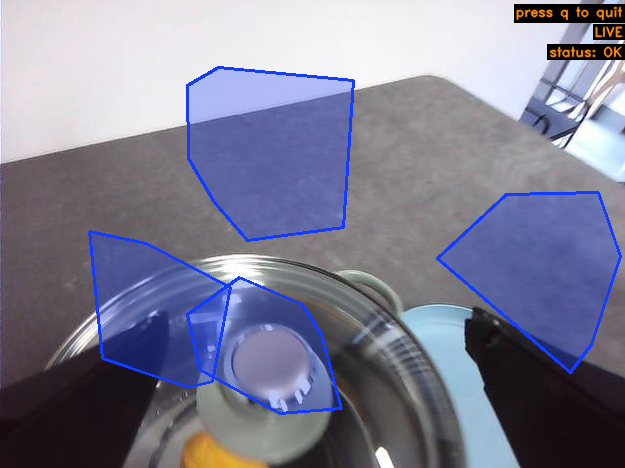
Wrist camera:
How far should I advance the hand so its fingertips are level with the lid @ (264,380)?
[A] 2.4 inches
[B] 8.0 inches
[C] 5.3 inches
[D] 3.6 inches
[A]
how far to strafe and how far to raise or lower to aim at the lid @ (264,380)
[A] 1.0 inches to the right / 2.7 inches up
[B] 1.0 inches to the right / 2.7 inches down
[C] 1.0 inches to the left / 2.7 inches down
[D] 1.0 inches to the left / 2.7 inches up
[C]
